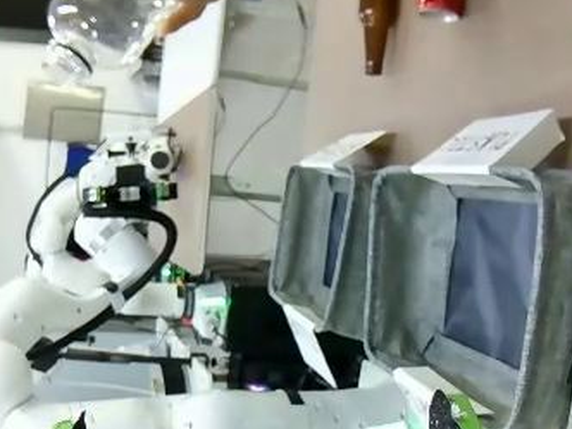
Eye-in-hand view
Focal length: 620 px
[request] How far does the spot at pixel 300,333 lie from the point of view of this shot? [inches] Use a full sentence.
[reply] Seen from the camera, the spot at pixel 300,333 lies at a depth of 35.1 in.
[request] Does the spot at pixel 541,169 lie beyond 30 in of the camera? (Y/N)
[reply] N
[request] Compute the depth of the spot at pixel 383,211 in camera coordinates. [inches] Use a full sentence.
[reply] The spot at pixel 383,211 has a depth from the camera of 28.2 in.
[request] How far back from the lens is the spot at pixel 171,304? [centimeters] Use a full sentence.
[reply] In this image, the depth of the spot at pixel 171,304 is roughly 221.6 cm.
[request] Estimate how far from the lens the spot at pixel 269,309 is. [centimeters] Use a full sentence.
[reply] Relative to the camera, the spot at pixel 269,309 sits at a depth of 210.3 cm.
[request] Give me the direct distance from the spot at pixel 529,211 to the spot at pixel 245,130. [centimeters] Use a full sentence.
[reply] The real-world distance between the spot at pixel 529,211 and the spot at pixel 245,130 is approximately 241.9 cm.
